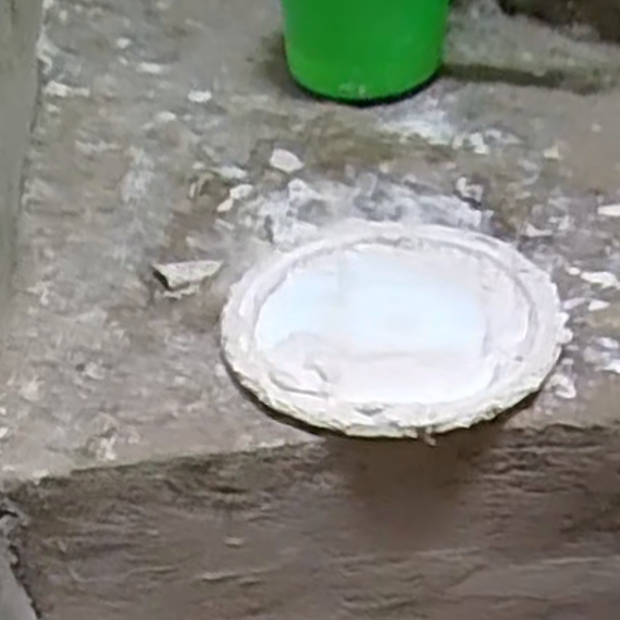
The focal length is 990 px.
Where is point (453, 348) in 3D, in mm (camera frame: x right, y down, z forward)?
(73, 21, 513)

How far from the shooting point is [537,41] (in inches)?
29.01

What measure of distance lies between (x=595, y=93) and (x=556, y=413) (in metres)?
0.295

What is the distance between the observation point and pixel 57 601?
52.8 cm

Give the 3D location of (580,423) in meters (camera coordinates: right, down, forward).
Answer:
(0.132, 0.057, 0.487)

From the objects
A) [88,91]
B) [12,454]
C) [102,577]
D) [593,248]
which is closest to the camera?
[12,454]

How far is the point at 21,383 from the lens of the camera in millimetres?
515

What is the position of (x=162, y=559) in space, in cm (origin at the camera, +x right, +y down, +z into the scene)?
(-7.9, 13.3, 51.4)

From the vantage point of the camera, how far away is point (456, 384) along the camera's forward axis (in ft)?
1.580

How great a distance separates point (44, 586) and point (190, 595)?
8.0 cm

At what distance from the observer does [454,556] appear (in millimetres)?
545

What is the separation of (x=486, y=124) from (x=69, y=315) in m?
0.314

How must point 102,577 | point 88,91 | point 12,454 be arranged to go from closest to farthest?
point 12,454, point 102,577, point 88,91

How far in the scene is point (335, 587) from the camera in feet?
1.791

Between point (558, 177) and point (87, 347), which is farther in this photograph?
point (558, 177)

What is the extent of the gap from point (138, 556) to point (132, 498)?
4.6 cm

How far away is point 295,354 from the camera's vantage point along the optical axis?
50.8cm

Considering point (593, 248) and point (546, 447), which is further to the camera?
point (593, 248)

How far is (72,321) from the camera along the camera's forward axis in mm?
552

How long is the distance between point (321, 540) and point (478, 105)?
339 millimetres

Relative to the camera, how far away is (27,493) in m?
0.471

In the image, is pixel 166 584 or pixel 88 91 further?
pixel 88 91

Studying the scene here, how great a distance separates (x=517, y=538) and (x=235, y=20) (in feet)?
1.630
